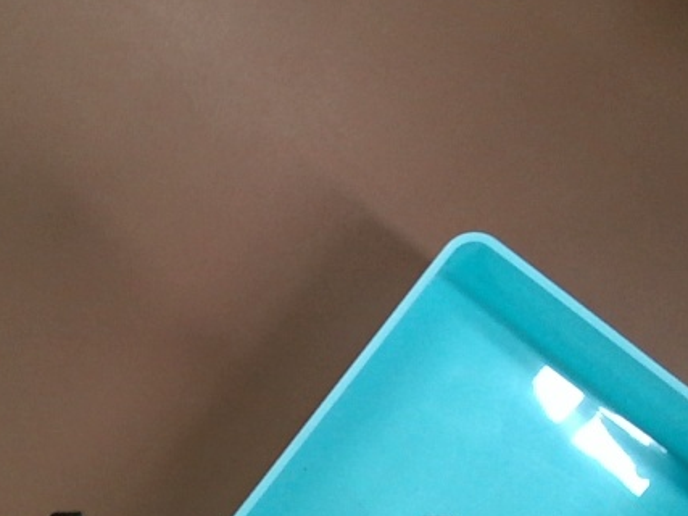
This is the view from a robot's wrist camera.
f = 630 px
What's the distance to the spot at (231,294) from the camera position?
14.4 in
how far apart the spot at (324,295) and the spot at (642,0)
9.9 in
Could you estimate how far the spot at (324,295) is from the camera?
14.4 in
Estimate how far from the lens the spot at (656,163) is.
14.8 in
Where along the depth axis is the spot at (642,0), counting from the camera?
15.1 in
